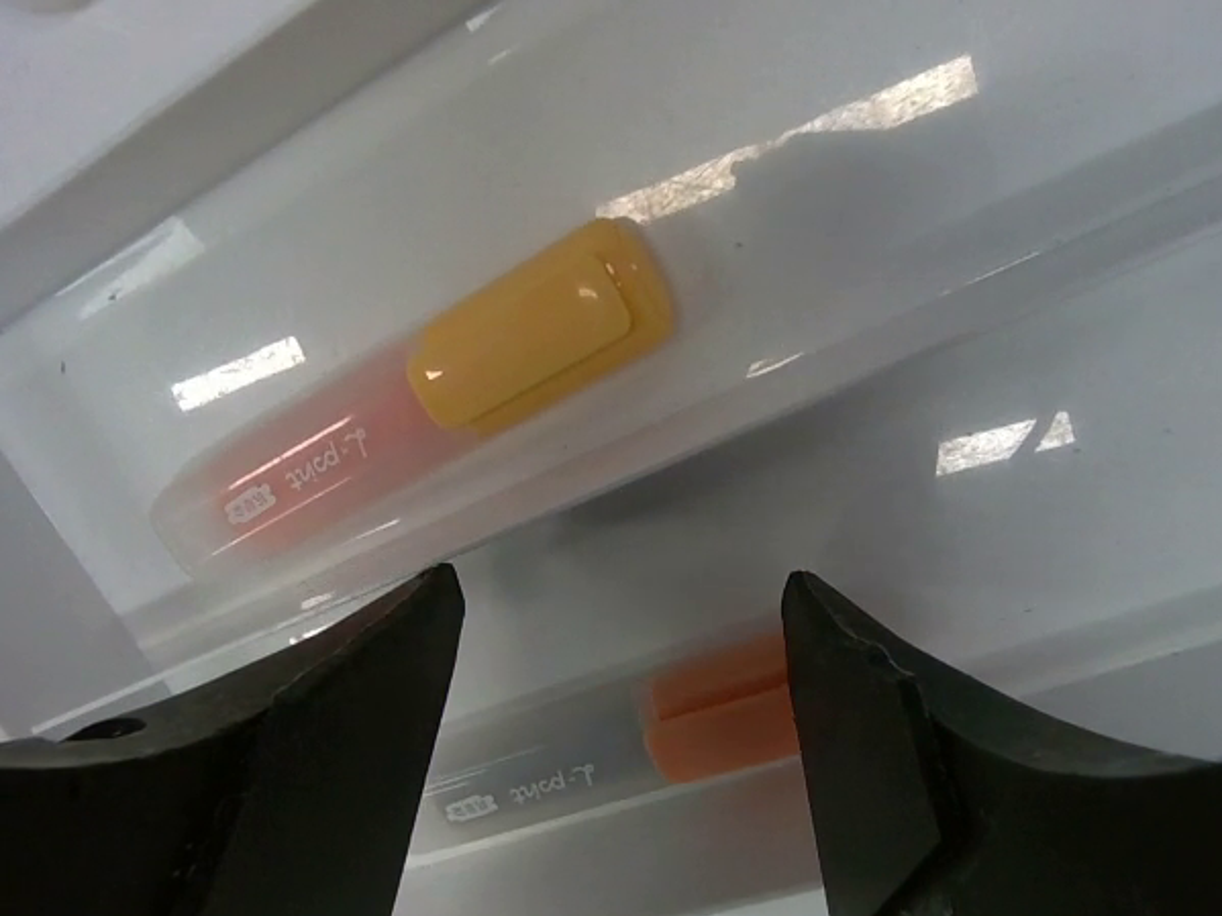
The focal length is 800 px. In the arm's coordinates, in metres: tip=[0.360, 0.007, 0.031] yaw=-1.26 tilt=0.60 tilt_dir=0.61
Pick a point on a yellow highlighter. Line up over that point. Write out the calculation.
Yellow highlighter: pixel (582, 307)
Where the gripper would land: (636, 561)
Offset right in the image ≈ -0.004 m
Offset up in the image ≈ 0.052 m
Image right, in the arm's axes = (cos(yaw), sin(yaw)) = (cos(-1.26), sin(-1.26)) = (0.306, -0.952)
Image up, in the arm's axes = (-sin(yaw), cos(yaw)) = (0.952, 0.306)
Move = offset right × image right + offset up × image up = -0.004 × (0.306, -0.952) + 0.052 × (0.952, 0.306) = (0.048, 0.020) m
Goal = tip + move = (0.360, 0.007) + (0.048, 0.020) = (0.408, 0.027) m
Length of the move = √(0.048² + 0.020²) = 0.052 m
Lined up before the move (within 0.02 m)? 0.052 ≥ 0.02, so no
